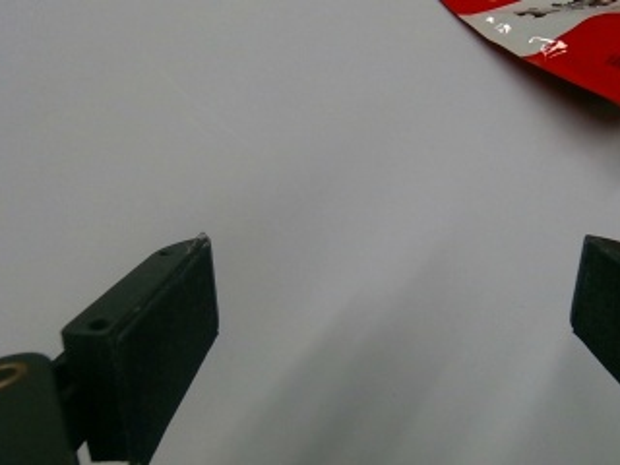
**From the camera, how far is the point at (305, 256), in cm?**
roughly 16.4 centimeters

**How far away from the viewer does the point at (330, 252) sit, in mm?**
roughly 163 millimeters

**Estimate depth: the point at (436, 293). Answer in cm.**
roughly 14.8 centimeters

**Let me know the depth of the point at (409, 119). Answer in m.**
roughly 0.196 meters

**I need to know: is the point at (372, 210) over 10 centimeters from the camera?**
yes

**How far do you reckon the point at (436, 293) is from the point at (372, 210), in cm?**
roughly 4.4 centimeters

